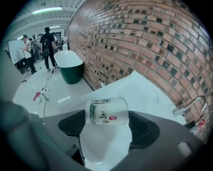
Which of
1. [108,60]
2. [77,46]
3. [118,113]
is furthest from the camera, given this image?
[77,46]

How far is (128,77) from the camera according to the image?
330mm

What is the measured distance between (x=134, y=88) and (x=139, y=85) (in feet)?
0.193

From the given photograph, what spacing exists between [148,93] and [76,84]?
1421 mm

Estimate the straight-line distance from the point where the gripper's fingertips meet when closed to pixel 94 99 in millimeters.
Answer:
59

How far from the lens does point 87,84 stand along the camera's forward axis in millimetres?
1285

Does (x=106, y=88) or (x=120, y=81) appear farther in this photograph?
(x=120, y=81)

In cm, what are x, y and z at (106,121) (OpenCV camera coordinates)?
(0.0, 6.5, 7.9)

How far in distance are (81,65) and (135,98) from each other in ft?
3.960

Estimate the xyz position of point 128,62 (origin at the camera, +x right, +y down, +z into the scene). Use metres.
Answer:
(0.193, -0.205, 0.410)

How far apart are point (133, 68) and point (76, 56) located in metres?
1.533

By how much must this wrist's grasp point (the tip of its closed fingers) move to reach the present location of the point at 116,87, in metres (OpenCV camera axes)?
(0.054, -0.043, 0.123)

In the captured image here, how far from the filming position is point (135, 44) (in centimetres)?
30.4

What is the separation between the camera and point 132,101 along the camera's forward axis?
0.211 meters

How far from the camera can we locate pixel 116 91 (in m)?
0.218

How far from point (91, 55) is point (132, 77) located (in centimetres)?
76.8

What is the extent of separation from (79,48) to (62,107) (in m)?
1.511

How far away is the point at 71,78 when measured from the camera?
102.6cm

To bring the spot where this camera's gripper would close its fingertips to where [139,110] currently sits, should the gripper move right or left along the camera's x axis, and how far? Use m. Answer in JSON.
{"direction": "right", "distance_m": 0.147}

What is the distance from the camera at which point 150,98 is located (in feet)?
0.785

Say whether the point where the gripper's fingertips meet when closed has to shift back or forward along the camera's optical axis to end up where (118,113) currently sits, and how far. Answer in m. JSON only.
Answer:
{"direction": "back", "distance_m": 0.029}

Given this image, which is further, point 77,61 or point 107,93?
point 77,61

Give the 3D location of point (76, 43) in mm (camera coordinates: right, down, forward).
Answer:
(-935, -1276, 1147)

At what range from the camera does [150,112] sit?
18.1 cm

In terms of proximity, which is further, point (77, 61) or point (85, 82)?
point (85, 82)

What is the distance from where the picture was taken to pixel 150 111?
18.6 cm

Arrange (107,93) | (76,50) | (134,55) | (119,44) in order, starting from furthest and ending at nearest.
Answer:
(76,50) → (119,44) → (134,55) → (107,93)
